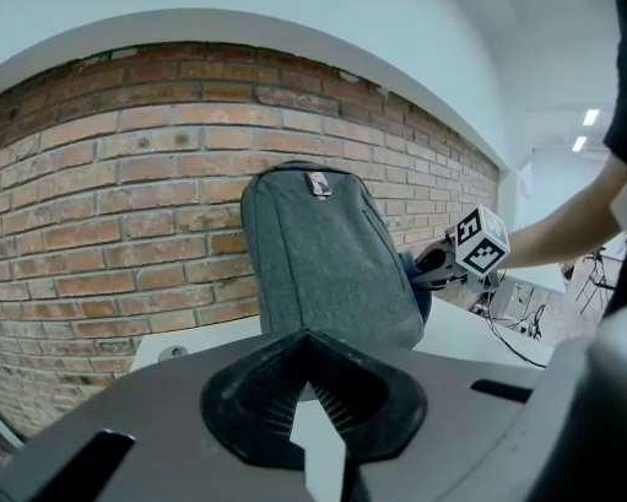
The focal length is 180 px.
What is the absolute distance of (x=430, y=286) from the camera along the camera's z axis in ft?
1.074

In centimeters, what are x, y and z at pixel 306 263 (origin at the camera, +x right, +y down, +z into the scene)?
(-1.0, 1.7, 25.6)

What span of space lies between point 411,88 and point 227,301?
0.833 meters

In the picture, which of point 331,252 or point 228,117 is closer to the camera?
point 331,252

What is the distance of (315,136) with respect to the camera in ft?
1.424

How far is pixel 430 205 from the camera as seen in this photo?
741mm

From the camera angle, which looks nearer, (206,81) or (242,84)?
(206,81)

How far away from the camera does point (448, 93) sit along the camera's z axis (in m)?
0.483

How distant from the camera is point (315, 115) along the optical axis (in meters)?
0.419

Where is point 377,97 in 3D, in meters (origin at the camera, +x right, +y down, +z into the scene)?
(0.222, -0.513, 0.492)

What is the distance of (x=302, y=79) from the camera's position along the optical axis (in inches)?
14.68

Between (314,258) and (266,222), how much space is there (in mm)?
97

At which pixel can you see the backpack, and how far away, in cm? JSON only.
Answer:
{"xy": [324, 254], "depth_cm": 27.3}

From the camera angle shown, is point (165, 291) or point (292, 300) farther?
point (165, 291)

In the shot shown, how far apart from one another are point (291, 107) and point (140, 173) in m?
0.382

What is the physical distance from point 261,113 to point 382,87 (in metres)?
0.459

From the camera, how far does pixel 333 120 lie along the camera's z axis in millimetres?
444

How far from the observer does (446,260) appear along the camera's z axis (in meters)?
0.300
